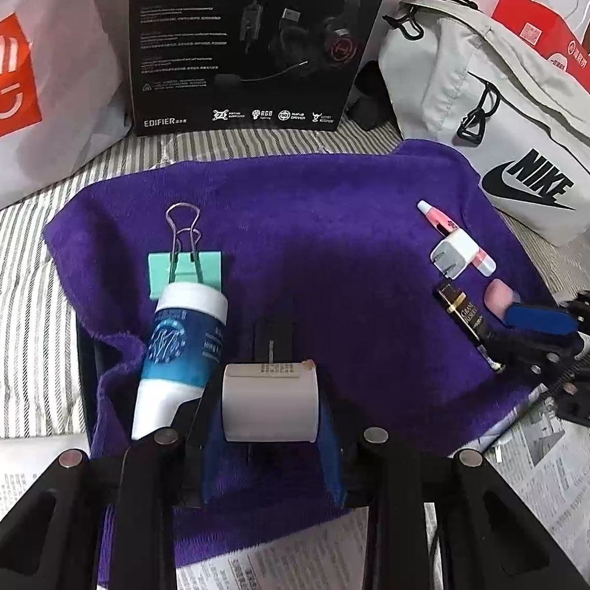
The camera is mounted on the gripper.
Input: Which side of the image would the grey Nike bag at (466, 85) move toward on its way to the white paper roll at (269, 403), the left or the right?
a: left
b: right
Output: a
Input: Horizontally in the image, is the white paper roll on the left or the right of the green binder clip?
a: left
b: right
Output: b
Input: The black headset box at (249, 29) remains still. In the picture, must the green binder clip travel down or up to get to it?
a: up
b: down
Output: a
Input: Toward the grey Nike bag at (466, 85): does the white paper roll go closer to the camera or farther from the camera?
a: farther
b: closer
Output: a
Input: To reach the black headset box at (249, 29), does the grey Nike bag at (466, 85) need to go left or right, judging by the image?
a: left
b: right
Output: a
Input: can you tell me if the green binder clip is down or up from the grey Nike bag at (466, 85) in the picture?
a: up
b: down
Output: b
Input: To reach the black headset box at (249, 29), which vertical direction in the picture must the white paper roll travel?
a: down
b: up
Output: b
